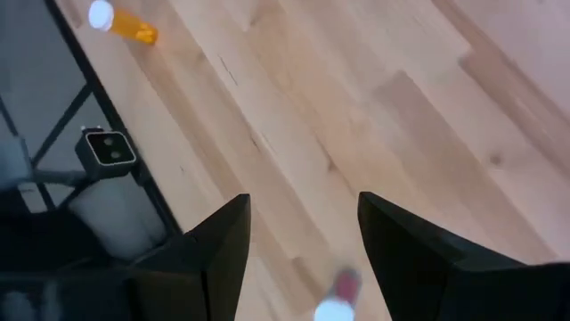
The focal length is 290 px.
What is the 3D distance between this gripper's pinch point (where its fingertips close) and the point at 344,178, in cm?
14.2

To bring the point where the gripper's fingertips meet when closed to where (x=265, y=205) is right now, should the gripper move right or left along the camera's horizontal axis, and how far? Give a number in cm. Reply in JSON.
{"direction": "left", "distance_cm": 2.7}

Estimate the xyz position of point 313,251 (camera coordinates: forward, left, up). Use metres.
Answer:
(0.261, -0.027, -0.082)

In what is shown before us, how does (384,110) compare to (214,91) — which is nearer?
(384,110)

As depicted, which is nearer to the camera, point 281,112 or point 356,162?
point 356,162

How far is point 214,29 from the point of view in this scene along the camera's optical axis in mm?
298

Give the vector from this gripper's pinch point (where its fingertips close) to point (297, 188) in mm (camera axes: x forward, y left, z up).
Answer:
(155, -3, -8)

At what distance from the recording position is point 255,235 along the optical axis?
28.7 centimetres

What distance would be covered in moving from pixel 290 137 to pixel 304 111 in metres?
0.026

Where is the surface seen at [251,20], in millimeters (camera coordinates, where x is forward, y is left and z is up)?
(278, 31, 133)

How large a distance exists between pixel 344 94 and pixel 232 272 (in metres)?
0.196

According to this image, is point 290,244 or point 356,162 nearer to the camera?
point 356,162

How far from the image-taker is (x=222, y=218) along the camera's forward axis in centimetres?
8.2

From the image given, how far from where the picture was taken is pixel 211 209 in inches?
12.17

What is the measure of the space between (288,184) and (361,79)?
11.0cm

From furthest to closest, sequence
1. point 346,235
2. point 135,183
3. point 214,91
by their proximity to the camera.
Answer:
point 135,183, point 214,91, point 346,235

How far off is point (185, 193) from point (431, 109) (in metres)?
0.256

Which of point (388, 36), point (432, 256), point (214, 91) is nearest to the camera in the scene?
point (432, 256)

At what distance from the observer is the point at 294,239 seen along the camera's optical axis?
0.880ft

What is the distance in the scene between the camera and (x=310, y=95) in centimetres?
25.5

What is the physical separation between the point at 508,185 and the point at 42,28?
609 millimetres

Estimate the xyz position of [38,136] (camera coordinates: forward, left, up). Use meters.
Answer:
(0.454, 0.386, 0.035)

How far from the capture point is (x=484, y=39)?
199 mm

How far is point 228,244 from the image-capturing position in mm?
73

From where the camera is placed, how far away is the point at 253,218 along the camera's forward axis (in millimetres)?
286

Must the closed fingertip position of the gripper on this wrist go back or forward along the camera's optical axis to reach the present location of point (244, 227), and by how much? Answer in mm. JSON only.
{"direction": "back", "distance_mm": 18}

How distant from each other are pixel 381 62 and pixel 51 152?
48.7 cm
